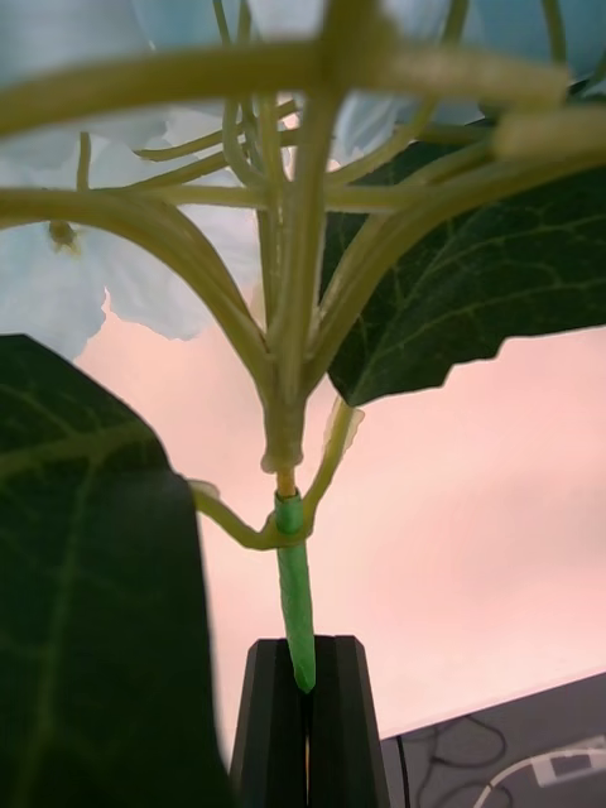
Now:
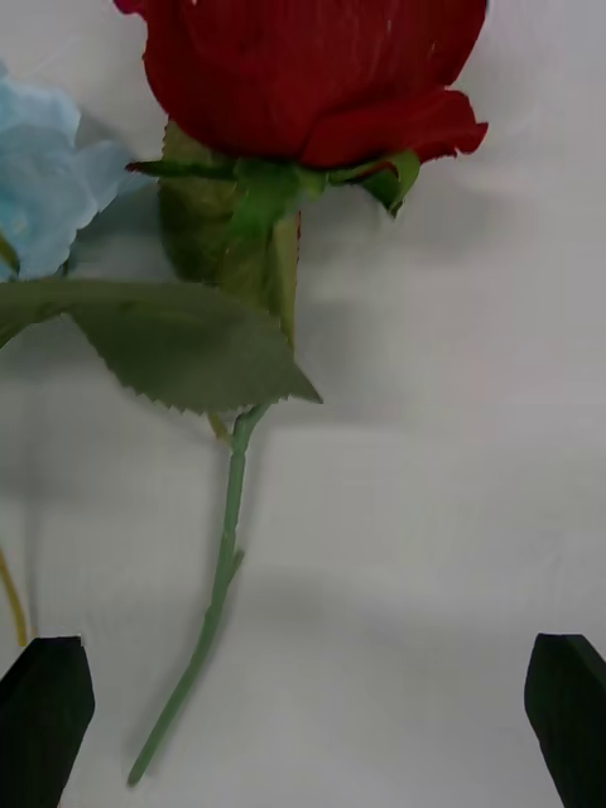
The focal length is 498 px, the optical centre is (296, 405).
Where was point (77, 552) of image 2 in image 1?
out of view
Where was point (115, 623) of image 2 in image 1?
out of view
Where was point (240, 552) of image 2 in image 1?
out of view
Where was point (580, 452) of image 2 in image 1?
out of view
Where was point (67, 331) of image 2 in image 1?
out of view
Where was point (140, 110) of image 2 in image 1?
out of view
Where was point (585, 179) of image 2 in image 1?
out of view
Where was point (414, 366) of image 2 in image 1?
out of view
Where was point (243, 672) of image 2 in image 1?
out of view
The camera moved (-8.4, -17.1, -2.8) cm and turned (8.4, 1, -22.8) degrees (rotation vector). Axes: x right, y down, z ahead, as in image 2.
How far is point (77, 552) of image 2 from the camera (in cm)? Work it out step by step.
Same point in image 1: out of view, so can't triangulate
Depth by eye ≈ 19.3 cm
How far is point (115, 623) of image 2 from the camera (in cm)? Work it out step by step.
Same point in image 1: out of view, so can't triangulate
Depth by eye ≈ 19.9 cm
